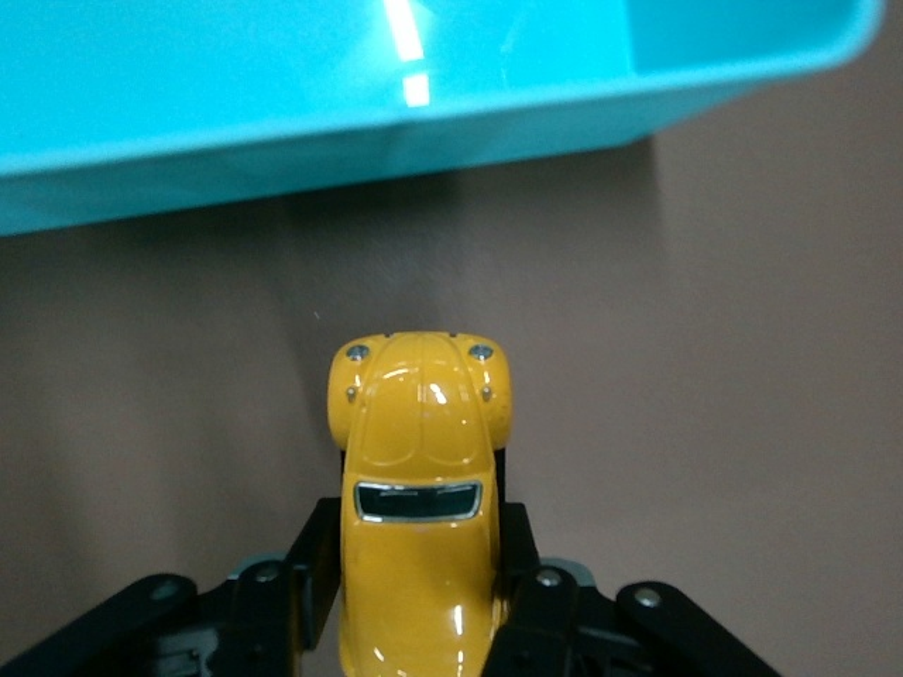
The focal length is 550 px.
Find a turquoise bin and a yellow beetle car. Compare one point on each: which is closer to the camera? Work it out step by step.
Turquoise bin: pixel (143, 106), depth: about 20.1 cm
Yellow beetle car: pixel (418, 398), depth: about 13.5 cm
Comparison: 13.5 < 20.1
Answer: yellow beetle car
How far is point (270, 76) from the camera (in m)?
0.205
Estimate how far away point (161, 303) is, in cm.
20.8
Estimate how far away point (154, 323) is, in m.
0.208
